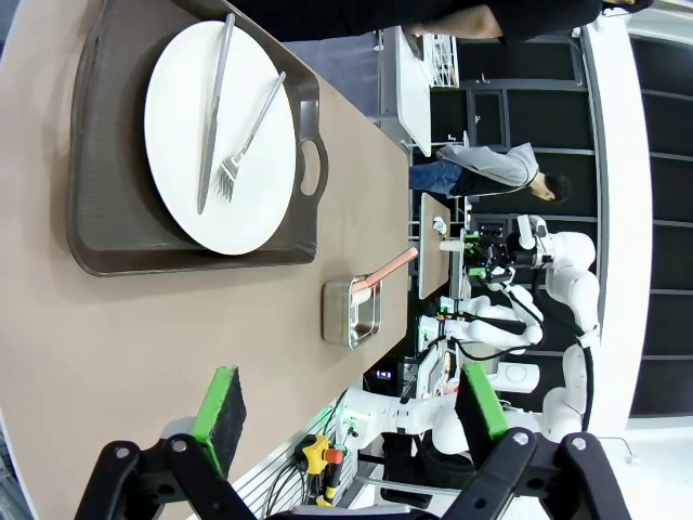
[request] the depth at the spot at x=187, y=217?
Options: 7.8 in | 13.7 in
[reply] 13.7 in
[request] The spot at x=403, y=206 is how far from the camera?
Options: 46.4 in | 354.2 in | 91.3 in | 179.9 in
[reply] 46.4 in
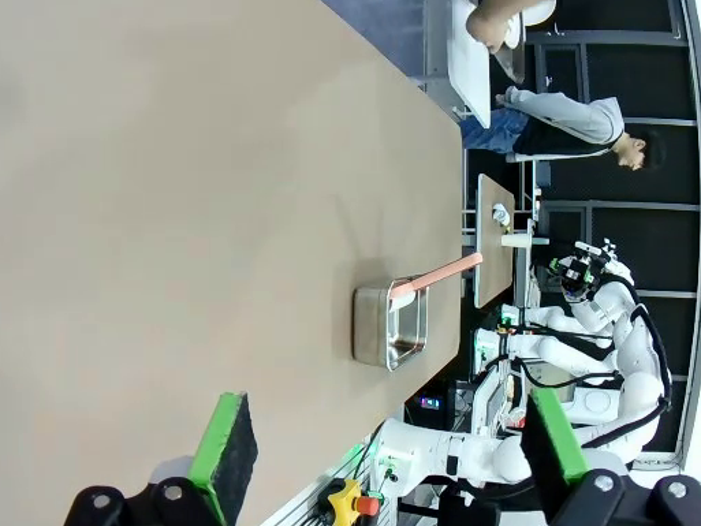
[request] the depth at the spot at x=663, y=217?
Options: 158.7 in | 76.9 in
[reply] 158.7 in
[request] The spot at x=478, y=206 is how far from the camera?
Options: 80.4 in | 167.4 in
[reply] 80.4 in
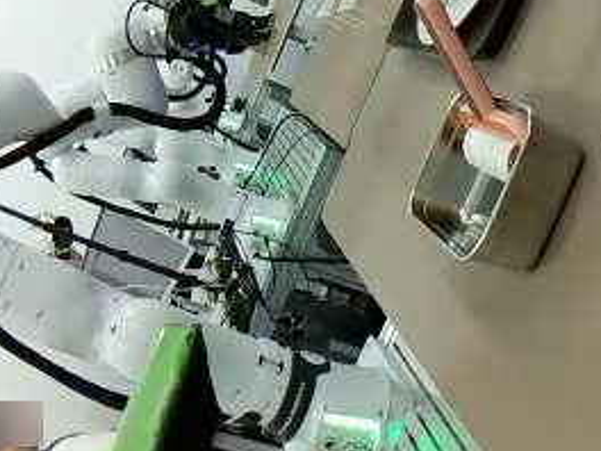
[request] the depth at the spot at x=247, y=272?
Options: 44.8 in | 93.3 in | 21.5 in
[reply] 93.3 in
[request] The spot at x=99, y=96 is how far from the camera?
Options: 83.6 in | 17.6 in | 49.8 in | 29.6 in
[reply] 49.8 in
